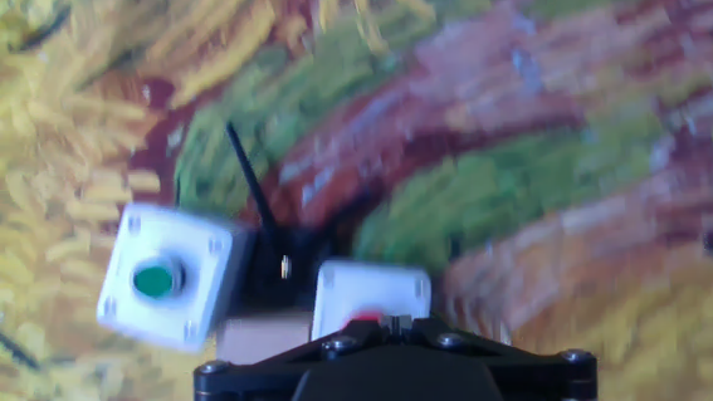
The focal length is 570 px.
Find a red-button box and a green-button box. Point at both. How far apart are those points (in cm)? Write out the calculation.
Red-button box: at (371, 294), depth ≈ 35.5 cm
Green-button box: at (165, 278), depth ≈ 34.1 cm
Gap across the image ≈ 12.3 cm
Depth gap = 35.5 − 34.1 = 1.4 cm
Straight-line distance = √(gap across the image² + depth gap²) = √(12.3² + 1.4²) = 12.4 cm
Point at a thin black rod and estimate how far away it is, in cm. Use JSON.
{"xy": [245, 169], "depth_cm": 42.3}
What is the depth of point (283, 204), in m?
0.426
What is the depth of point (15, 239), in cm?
42.7
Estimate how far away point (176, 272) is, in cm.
34.3
